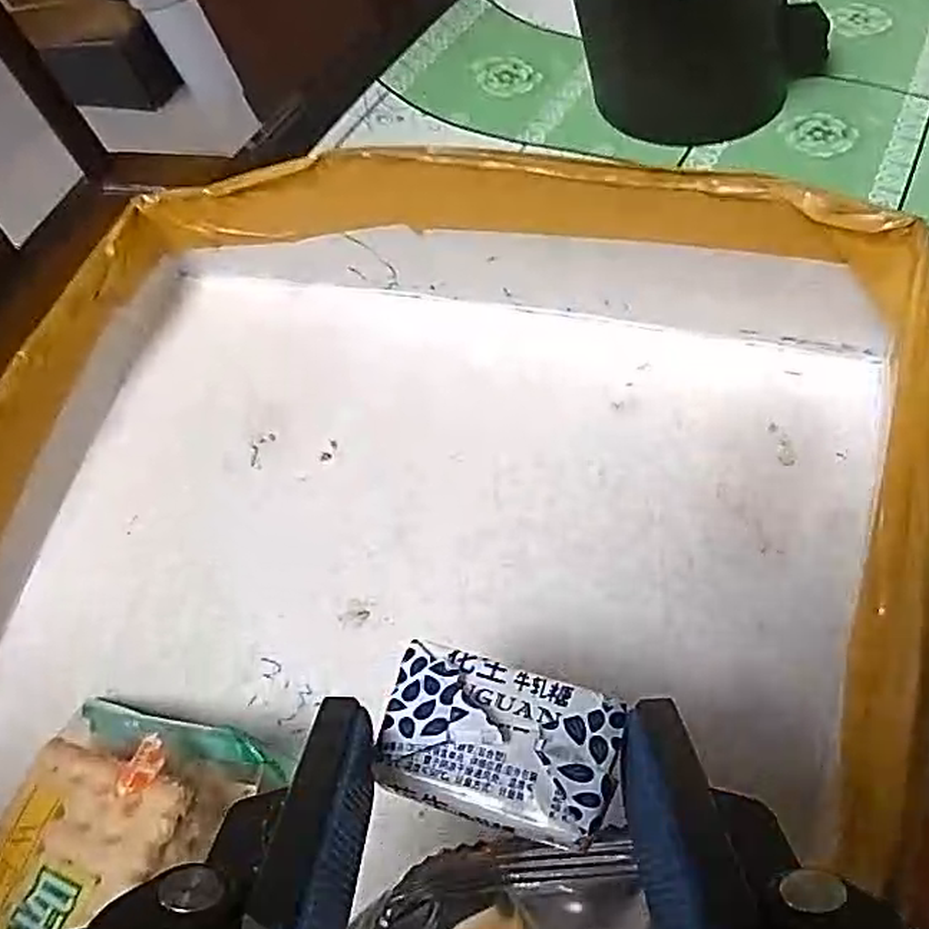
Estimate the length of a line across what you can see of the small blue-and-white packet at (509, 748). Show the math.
Actual span ≈ 2.4 cm
Edge pixels: (485, 824), (533, 673)
Span in the image = √((533 − 485)² + (824 − 673)²) = 158 px
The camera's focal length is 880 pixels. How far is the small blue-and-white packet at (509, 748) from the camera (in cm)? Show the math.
Depth = focal length × actual span ÷ span in the image = 880 × 2.4 ÷ 158 = 13.4 cm
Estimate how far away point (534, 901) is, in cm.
12.4
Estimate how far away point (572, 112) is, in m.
0.246
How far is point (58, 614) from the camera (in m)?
0.188
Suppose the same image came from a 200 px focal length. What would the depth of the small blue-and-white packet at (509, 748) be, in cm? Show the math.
Depth = focal length × actual span ÷ span in the image = 200 × 2.4 ÷ 158 = 3.0 cm
